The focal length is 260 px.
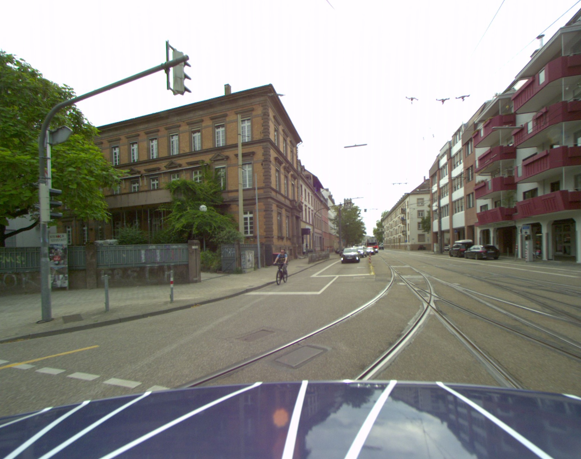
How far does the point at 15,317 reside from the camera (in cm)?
736

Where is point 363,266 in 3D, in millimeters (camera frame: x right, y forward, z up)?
(6468, 22424, -3266)

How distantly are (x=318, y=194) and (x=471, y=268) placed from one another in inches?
1583

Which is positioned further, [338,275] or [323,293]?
[338,275]

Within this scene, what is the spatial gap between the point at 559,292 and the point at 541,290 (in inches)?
18.0

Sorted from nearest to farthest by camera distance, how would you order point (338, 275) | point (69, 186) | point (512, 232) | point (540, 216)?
point (69, 186) → point (338, 275) → point (540, 216) → point (512, 232)

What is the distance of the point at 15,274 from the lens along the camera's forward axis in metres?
10.0

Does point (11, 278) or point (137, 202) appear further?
point (137, 202)

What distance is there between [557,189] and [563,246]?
7.21 m

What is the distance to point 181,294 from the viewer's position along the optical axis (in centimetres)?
1014

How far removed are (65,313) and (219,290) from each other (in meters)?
4.73

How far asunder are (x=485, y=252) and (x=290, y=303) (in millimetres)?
23672

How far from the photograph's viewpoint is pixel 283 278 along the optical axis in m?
12.7

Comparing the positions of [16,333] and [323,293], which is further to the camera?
[323,293]

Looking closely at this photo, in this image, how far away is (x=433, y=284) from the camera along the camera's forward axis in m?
11.0

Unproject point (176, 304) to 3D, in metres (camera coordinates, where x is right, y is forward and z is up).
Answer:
(-3.67, 8.57, -2.47)

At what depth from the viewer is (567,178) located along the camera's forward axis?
55.5 ft

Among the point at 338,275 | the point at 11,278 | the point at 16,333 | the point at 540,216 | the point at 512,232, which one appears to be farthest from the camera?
the point at 512,232

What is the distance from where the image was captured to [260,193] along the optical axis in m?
23.7

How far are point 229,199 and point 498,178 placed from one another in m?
24.6

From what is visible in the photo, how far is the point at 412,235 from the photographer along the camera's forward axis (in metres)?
67.9

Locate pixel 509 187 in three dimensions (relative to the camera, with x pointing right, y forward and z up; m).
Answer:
(19.56, 22.53, 3.73)

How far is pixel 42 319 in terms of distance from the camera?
20.3 feet
